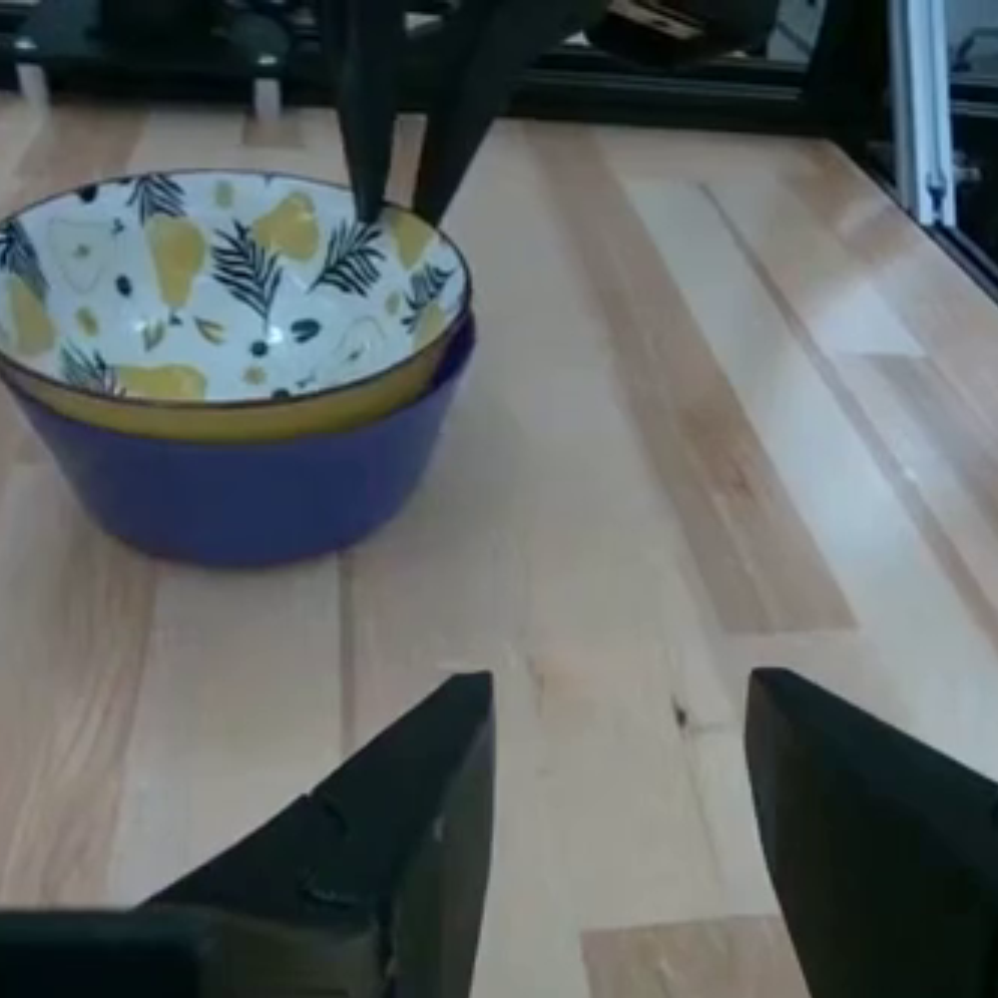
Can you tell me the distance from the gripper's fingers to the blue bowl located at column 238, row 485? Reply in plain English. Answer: About 13.7 centimeters straight-line.
